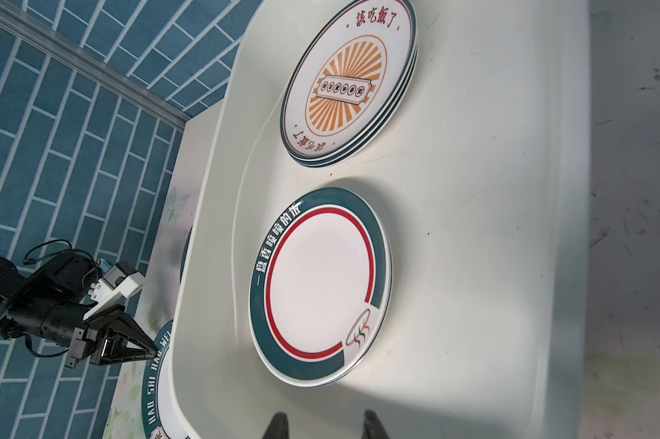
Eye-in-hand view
- fingers to the teal-rimmed lettered white plate at [322, 264] how far
(in metres)
= 0.205
